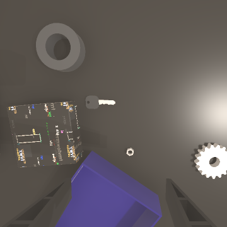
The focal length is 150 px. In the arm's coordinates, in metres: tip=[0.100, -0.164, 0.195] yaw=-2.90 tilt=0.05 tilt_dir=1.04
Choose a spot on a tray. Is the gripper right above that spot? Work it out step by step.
Tray: at (107, 199)
Where the gripper would land: (127, 145)
Offset right in the picture: about -0.029 m
Offset up in the picture: about -0.085 m
Picture right, in the arm's axes = (cos(yaw), sin(yaw)) = (cos(-2.90), sin(-2.90)) = (-0.971, -0.239)
Picture up, in the arm's axes = (-sin(yaw), cos(yaw)) = (0.239, -0.971)
Move = offset right * picture right + offset up * picture up = -0.029 * (-0.971, -0.239) + (-0.085) * (0.239, -0.971) = (0.008, 0.089) m
Goal = tip + move = (0.100, -0.164) + (0.008, 0.089) = (0.108, -0.075) m
Length of the move = sqrt(0.008^2 + 0.089^2) = 0.089 m
Lined up (within 0.02 m)? 0.089 >= 0.02, so no
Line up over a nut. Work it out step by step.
Nut: at (130, 154)
Where the gripper would land: (127, 145)
Offset right in the picture: about 0.006 m
Offset up in the picture: about -0.011 m
Picture right, in the arm's axes = (cos(yaw), sin(yaw)) = (cos(-2.90), sin(-2.90)) = (-0.971, -0.239)
Picture up, in the arm's axes = (-sin(yaw), cos(yaw)) = (0.239, -0.971)
Move = offset right * picture right + offset up * picture up = 0.006 * (-0.971, -0.239) + (-0.011) * (0.239, -0.971) = (-0.008, 0.009) m
Goal = tip + move = (0.100, -0.164) + (-0.008, 0.009) = (0.092, -0.155) m
Length of the move = sqrt((-0.008)^2 + 0.009^2) = 0.012 m
Lined up before the move (within 0.02 m)? 0.012 < 0.02, so yes
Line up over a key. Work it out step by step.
Key: at (96, 102)
Where the gripper would land: (127, 145)
Offset right in the picture: about -0.043 m
Offset up in the picture: about 0.064 m
Picture right, in the arm's axes = (cos(yaw), sin(yaw)) = (cos(-2.90), sin(-2.90)) = (-0.971, -0.239)
Picture up, in the arm's axes = (-sin(yaw), cos(yaw)) = (0.239, -0.971)
Move = offset right * picture right + offset up * picture up = -0.043 * (-0.971, -0.239) + 0.064 * (0.239, -0.971) = (0.057, -0.052) m
Goal = tip + move = (0.100, -0.164) + (0.057, -0.052) = (0.157, -0.216) m
Length of the move = sqrt(0.057^2 + (-0.052)^2) = 0.077 m
Lined up before the move (within 0.02 m)? 0.077 >= 0.02, so no
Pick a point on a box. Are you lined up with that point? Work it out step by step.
Box: at (46, 133)
Where the gripper would land: (127, 145)
Offset right in the picture: about -0.103 m
Offset up in the picture: about 0.023 m
Picture right, in the arm's axes = (cos(yaw), sin(yaw)) = (cos(-2.90), sin(-2.90)) = (-0.971, -0.239)
Picture up, in the arm's axes = (-sin(yaw), cos(yaw)) = (0.239, -0.971)
Move = offset right * picture right + offset up * picture up = -0.103 * (-0.971, -0.239) + 0.023 * (0.239, -0.971) = (0.106, 0.002) m
Goal = tip + move = (0.100, -0.164) + (0.106, 0.002) = (0.206, -0.162) m
Length of the move = sqrt(0.106^2 + 0.002^2) = 0.106 m
Lined up (within 0.02 m)? 0.106 >= 0.02, so no
